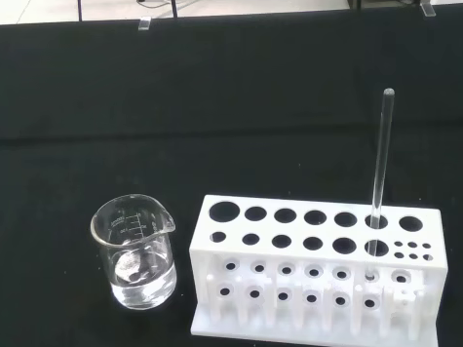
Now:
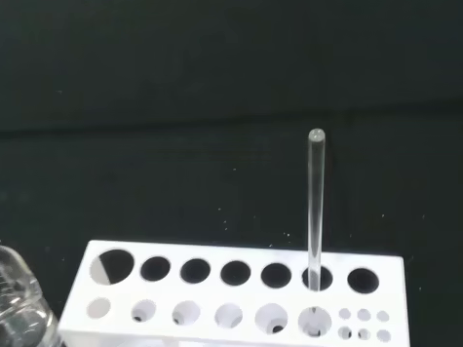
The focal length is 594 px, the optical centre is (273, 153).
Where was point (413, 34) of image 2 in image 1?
[440, 69]
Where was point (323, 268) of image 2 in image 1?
[381, 215]
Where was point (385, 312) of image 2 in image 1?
[428, 243]
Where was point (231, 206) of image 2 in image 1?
[298, 190]
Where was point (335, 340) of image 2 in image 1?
[392, 259]
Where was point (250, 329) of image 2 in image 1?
[330, 251]
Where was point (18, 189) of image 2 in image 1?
[130, 175]
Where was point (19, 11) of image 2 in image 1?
[117, 48]
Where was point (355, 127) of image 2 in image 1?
[395, 136]
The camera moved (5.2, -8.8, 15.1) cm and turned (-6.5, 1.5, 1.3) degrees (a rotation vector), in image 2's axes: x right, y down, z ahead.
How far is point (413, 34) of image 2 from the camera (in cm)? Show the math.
Match in image 1: (440, 69)
Lens distortion: small
Without the rotation = (440, 69) rotated by (6.5, -1.5, -1.3) degrees = (424, -4)
Parallax in y = -4 − 34 = -38 px
Pixels from centre = -4 − 153 = -157 px
Depth = (focal length × move down − pixels from centre × move ahead) ÷ parallax = (594 × (-8.8) − (-157) × 15.1) ÷ (-38) = (-5227.2 − (-2370.7)) ÷ (-38) = -2856.5 ÷ (-38) = 75.2 cm
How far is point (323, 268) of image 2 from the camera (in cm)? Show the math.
Match in image 1: (381, 215)
Lens distortion: small
Without the rotation = (381, 215) rotated by (6.5, -1.5, -1.3) degrees = (365, 145)
Parallax in y = 145 − 268 = -123 px
Pixels from centre = 145 − 153 = -8 px
Depth = (focal length × move down − pixels from centre × move ahead) ÷ parallax = (594 × (-8.8) − (-8) × 15.1) ÷ (-123) = (-5227.2 − (-120.8)) ÷ (-123) = -5106.4 ÷ (-123) = 41.5 cm
